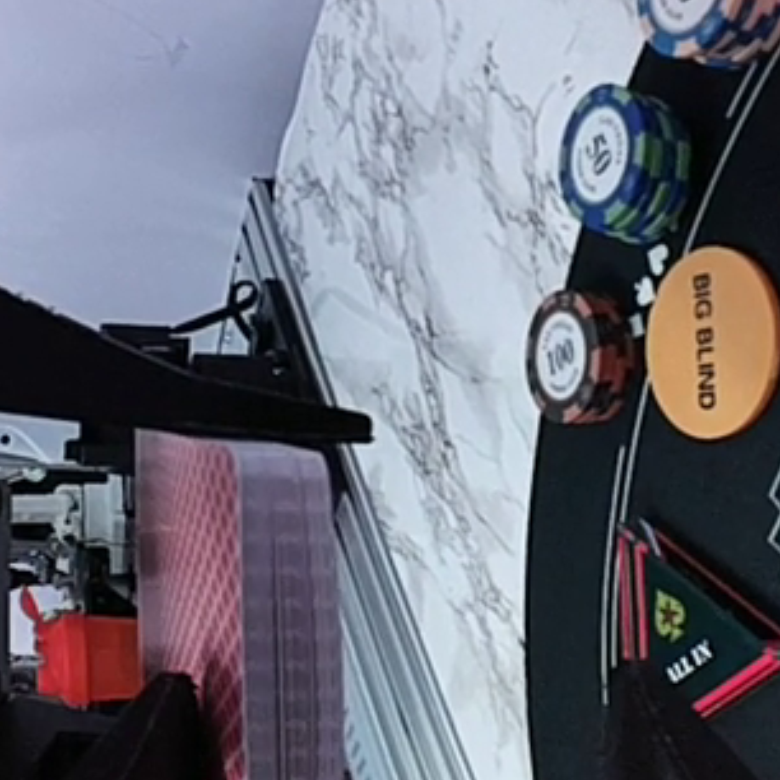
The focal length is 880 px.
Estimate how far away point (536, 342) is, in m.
0.271
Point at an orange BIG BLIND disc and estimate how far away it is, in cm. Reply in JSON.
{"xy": [717, 317], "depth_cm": 21.1}
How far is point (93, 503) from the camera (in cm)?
138.2
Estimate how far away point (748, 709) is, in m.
0.188
